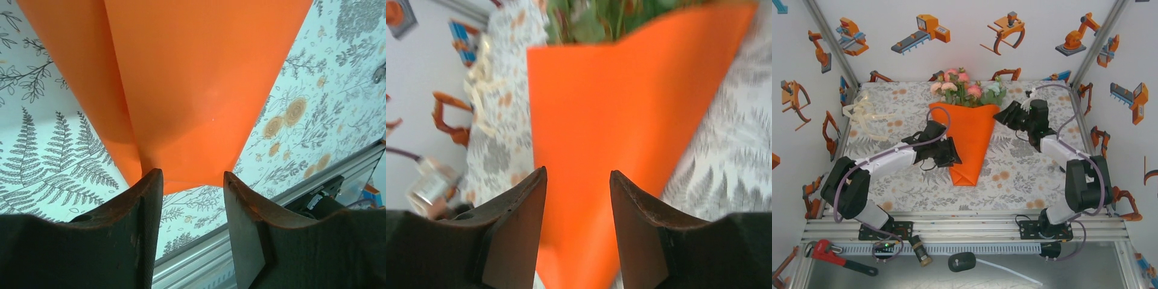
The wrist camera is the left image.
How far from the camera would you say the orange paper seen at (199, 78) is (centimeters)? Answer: Depth: 16cm.
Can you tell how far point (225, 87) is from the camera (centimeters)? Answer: The camera is 17cm from point (225, 87).
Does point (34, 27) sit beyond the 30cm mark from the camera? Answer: No
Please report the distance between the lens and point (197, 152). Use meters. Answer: Point (197, 152) sits about 0.19m away.
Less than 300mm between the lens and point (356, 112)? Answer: No
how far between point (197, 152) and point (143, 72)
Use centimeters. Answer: I get 8cm.
